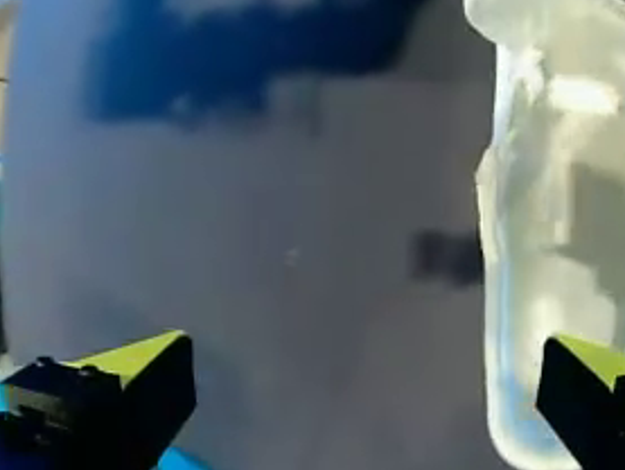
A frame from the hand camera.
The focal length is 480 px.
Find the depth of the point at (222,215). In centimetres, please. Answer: 38.7 centimetres
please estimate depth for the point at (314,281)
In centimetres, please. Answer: 33.8 centimetres
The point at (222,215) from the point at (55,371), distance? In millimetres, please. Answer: 313 millimetres
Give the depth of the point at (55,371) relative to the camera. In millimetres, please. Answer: 77 millimetres
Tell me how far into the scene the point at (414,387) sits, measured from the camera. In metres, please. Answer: 0.300 metres
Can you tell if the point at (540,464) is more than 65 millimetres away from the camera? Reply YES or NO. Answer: YES
